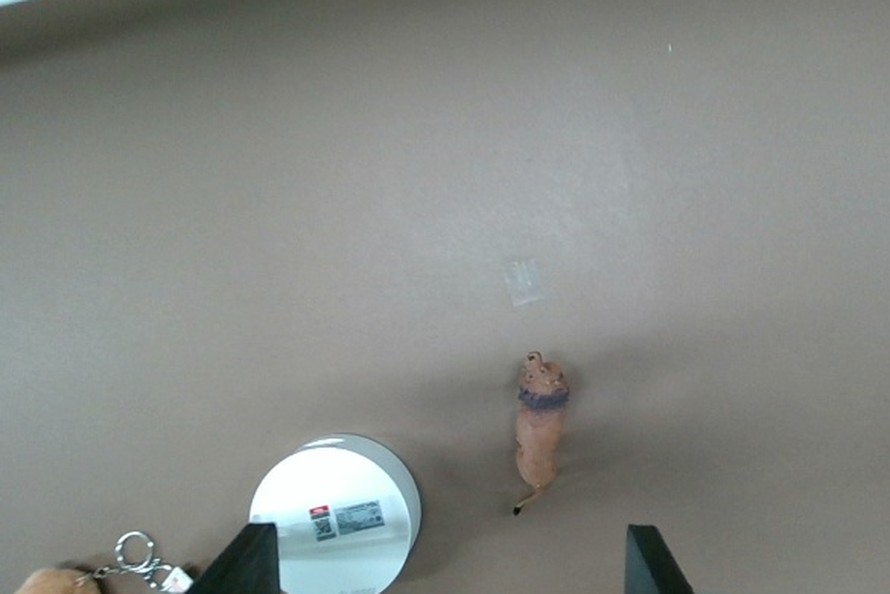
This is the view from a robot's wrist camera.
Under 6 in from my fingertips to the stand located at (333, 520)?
no
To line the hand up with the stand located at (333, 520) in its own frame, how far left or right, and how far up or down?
4.1 in left, 4.2 in down
